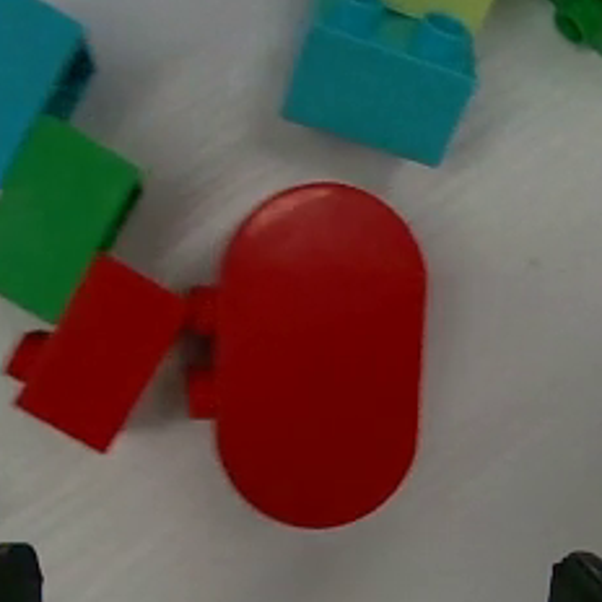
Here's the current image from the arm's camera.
Prompt: Picture a shutter sliding down over the image from the top. Which gets covered first: the green brick at pixel (60,211) or the light blue brick at pixel (382,76)?
Response: The light blue brick.

Prompt: So that the arms' paths don't cross, which object should the right-hand arm in the image handle, the light blue brick at pixel (382,76) or the green brick at pixel (60,211)?
Response: The light blue brick.

Prompt: Suppose the light blue brick at pixel (382,76) leans over sideways onto the green brick at pixel (60,211). Which side of the light blue brick at pixel (382,76) should be propped, right or left, camera's view?
Response: Left.

